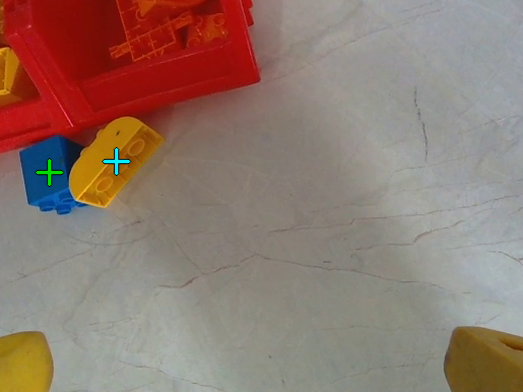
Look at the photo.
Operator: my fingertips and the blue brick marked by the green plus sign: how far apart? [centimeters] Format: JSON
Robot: {"value_cm": 21.1}
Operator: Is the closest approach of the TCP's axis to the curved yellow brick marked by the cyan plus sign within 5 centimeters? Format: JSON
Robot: {"value": false}
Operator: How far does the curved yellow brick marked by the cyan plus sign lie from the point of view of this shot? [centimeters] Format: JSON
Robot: {"value_cm": 25.1}
